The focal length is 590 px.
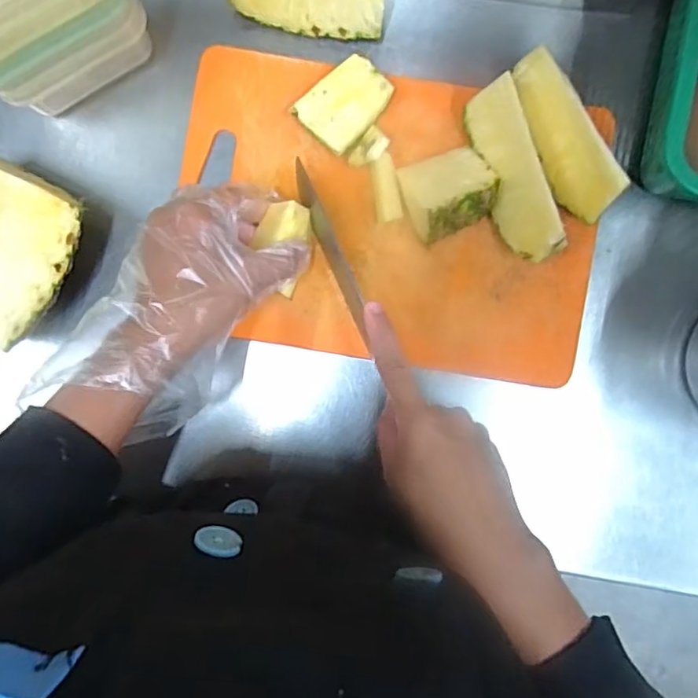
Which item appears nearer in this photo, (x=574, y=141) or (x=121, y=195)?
(x=574, y=141)

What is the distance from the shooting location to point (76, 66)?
369 millimetres

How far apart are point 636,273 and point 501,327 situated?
10.6cm

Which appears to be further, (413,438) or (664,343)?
(664,343)

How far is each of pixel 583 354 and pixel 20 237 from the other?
386 mm

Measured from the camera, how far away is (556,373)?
41.9 centimetres

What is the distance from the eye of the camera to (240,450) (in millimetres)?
424

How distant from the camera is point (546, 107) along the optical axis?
0.377m

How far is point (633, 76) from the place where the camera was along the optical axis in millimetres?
413

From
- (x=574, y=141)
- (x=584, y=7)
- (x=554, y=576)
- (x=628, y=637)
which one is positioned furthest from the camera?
(x=628, y=637)

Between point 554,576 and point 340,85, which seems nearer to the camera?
point 554,576

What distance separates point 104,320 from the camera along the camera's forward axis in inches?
12.49

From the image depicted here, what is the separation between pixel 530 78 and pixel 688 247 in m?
0.173

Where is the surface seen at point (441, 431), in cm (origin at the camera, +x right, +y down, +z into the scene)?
(5.1, 4.5, 32.2)

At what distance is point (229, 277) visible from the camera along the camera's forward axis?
0.340 metres

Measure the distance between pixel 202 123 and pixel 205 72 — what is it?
3.6 centimetres

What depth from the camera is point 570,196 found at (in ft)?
1.292

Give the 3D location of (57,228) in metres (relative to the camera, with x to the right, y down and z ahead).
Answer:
(-0.184, -0.076, 0.370)

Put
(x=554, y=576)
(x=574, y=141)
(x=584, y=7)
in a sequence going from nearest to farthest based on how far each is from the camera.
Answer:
1. (x=554, y=576)
2. (x=574, y=141)
3. (x=584, y=7)

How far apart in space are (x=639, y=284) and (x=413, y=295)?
0.535 ft

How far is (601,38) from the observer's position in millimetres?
415

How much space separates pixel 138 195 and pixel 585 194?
31.0 cm

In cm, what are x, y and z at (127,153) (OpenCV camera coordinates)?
(-15.9, -14.0, 42.0)
